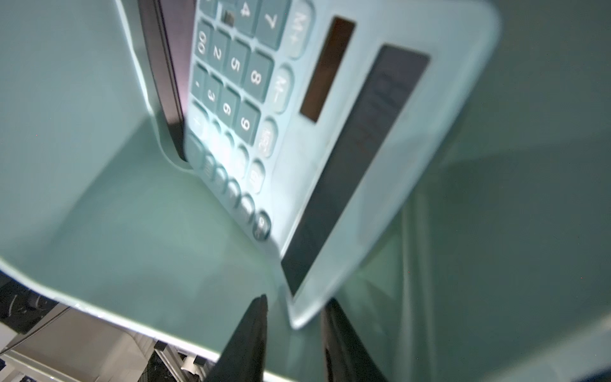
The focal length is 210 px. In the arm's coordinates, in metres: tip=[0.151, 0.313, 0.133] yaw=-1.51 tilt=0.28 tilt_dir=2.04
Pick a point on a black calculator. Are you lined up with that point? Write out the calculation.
Black calculator: pixel (165, 66)
Going straight down, the gripper lands at: (300, 298)
Error right in the picture ≈ -0.114 m
Error up in the picture ≈ 0.079 m
Picture right, in the arm's axes = (cos(yaw), sin(yaw)) = (cos(-1.51), sin(-1.51)) = (0.061, -0.998)
Picture up, in the arm's axes = (-sin(yaw), cos(yaw)) = (0.998, 0.061)
Move = error right * picture right + error up * picture up = -0.114 * (0.061, -0.998) + 0.079 * (0.998, 0.061) = (0.072, 0.119) m
Goal = tip + move = (0.151, 0.313) + (0.072, 0.119) = (0.223, 0.432) m
Distance to move = sqrt(0.072^2 + 0.119^2) = 0.139 m
Lined up (within 0.02 m)? 0.139 >= 0.02, so no
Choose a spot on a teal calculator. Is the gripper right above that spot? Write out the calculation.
Teal calculator: pixel (297, 132)
Going straight down, the gripper lands at: (300, 298)
Error right in the picture ≈ -0.009 m
Error up in the picture ≈ 0.065 m
Picture right, in the arm's axes = (cos(yaw), sin(yaw)) = (cos(-1.51), sin(-1.51)) = (0.061, -0.998)
Picture up, in the arm's axes = (-sin(yaw), cos(yaw)) = (0.998, 0.061)
Move = error right * picture right + error up * picture up = -0.009 * (0.061, -0.998) + 0.065 * (0.998, 0.061) = (0.064, 0.013) m
Goal = tip + move = (0.151, 0.313) + (0.064, 0.013) = (0.215, 0.326) m
Distance to move = sqrt(0.064^2 + 0.013^2) = 0.065 m
Lined up (within 0.02 m)? 0.065 >= 0.02, so no
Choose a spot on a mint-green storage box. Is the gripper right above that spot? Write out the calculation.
Mint-green storage box: pixel (82, 198)
Going straight down, the gripper lands at: (300, 298)
Error right in the picture ≈ -0.136 m
Error up in the picture ≈ 0.019 m
Picture right, in the arm's axes = (cos(yaw), sin(yaw)) = (cos(-1.51), sin(-1.51)) = (0.061, -0.998)
Picture up, in the arm's axes = (-sin(yaw), cos(yaw)) = (0.998, 0.061)
Move = error right * picture right + error up * picture up = -0.136 * (0.061, -0.998) + 0.019 * (0.998, 0.061) = (0.011, 0.137) m
Goal = tip + move = (0.151, 0.313) + (0.011, 0.137) = (0.162, 0.450) m
Distance to move = sqrt(0.011^2 + 0.137^2) = 0.137 m
Lined up (within 0.02 m)? 0.137 >= 0.02, so no
